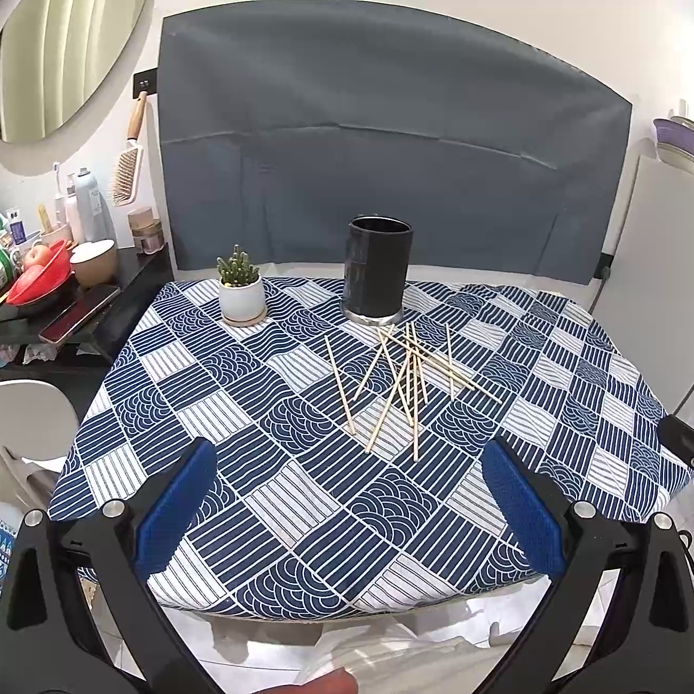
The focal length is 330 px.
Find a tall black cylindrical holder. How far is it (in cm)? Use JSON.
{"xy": [379, 242], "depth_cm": 48.1}
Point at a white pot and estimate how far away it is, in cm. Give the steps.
Position in the image: (243, 305)
Endpoints: (220, 305), (265, 296)
Apparent size = sqrt((265 - 220)^2 + (305 - 296)^2) = 46 px
Actual size ≈ 7.6 cm
Depth = focal length * actual size / apparent size = 330 * 7.6 / 46 = 54.5 cm
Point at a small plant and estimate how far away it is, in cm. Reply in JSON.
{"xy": [237, 270], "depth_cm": 49.4}
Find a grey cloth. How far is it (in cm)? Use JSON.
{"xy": [305, 116], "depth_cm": 52.8}
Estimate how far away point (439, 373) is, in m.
0.476
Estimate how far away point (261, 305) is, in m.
0.541
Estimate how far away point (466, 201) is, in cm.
66.6
